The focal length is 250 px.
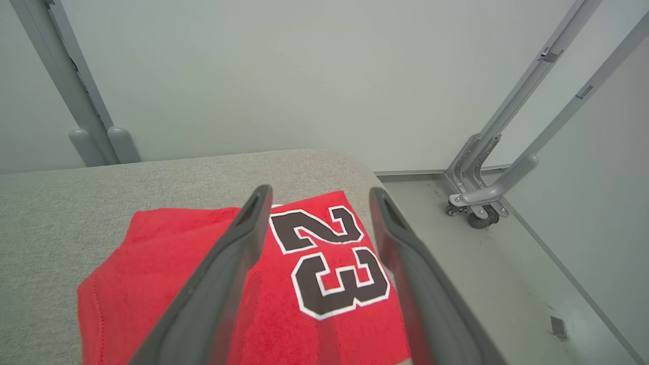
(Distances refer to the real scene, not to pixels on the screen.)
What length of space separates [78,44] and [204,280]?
1.844ft

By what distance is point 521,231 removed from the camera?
766mm

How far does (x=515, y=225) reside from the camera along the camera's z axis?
30.66 inches

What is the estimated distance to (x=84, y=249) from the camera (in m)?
0.212

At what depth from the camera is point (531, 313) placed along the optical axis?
0.595m

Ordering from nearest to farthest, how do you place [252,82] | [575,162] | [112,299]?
[112,299], [252,82], [575,162]

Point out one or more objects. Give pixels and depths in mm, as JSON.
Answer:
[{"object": "floor", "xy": [507, 284], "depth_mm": 640}]

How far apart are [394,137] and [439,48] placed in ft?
0.829

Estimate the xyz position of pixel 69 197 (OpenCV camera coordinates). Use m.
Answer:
(-0.269, 0.019, 0.252)

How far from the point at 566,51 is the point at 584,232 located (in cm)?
47.3

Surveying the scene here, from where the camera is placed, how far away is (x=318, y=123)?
25.26 inches

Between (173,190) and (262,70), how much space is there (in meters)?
0.330

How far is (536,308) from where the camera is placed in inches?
23.81

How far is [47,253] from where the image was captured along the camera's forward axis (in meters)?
0.202

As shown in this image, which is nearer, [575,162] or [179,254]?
[179,254]

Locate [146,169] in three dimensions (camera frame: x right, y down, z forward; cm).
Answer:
(-22.1, -1.3, 30.6)

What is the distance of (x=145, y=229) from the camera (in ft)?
0.608

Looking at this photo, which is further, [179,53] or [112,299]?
[179,53]
